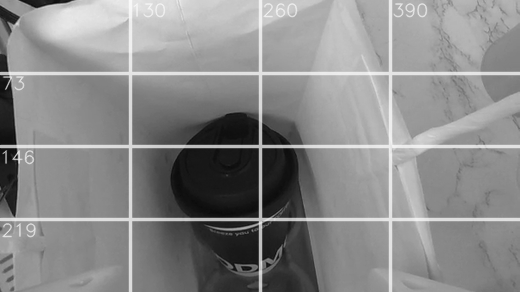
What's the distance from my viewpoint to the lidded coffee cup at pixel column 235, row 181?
Roughly 21.7 cm.
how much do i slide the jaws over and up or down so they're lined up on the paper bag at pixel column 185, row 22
2.3 cm to the left and 6.1 cm up.
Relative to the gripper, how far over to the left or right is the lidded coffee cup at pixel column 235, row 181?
0.8 cm to the left.
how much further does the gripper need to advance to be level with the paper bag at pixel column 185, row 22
Roughly 6.7 cm.
